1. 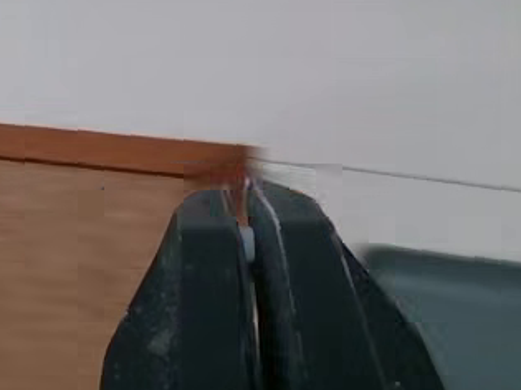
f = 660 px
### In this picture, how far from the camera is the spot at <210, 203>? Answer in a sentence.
The spot at <210, 203> sits about 8.6 centimeters away.

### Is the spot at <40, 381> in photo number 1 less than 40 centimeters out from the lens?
Yes

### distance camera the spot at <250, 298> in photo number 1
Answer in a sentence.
Its depth is about 7.0 centimeters.

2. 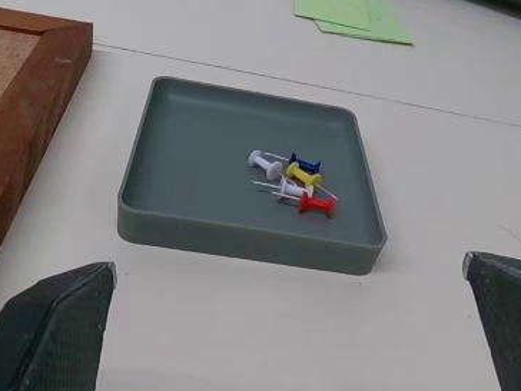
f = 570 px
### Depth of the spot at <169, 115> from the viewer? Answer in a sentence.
It's about 23.6 centimeters away.

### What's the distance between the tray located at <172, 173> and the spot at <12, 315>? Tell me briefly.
Close to 13.8 centimeters.

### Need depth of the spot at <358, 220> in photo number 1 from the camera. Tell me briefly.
Maybe 21.6 centimeters.

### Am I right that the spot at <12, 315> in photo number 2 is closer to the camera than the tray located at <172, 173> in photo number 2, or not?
Yes

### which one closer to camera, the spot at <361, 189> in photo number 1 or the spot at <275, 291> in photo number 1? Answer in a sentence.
The spot at <275, 291> in photo number 1 is nearer.

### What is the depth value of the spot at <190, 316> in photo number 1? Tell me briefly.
6.6 centimeters.

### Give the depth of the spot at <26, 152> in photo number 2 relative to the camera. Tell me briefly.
18.2 centimeters or so.

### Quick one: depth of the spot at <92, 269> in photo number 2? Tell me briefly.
9.1 centimeters or so.

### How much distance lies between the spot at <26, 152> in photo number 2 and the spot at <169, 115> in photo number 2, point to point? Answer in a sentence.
My estimate is 6.9 centimeters.

